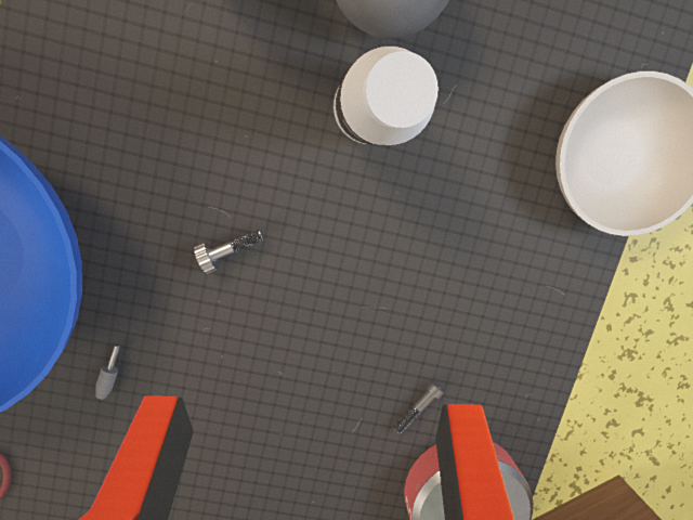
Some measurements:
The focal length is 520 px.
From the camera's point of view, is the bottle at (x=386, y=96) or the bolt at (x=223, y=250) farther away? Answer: The bolt
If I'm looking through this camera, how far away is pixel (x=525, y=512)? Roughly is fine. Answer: Roughly 35 centimeters
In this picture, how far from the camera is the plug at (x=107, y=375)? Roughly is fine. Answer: Roughly 33 centimeters
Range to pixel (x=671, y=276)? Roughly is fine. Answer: Roughly 36 centimeters
